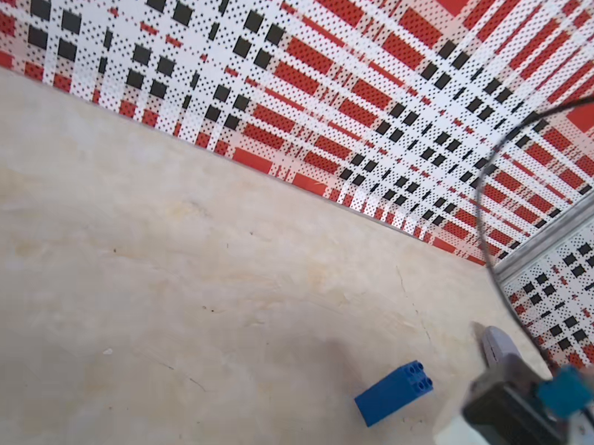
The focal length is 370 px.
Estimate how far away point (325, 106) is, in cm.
57.5
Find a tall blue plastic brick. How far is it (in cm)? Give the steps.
Location: (407, 382)
Endpoints: (360, 411), (424, 373)
Size in the image = sqrt((424 - 360)**2 + (411 - 373)**2) = 74 px
True size ~ 8.1 cm
Distance from the camera = focal length * true size / size in the image = 370 * 8.1 / 74 = 40.5 cm
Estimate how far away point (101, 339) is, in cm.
31.0
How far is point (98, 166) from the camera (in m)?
0.42
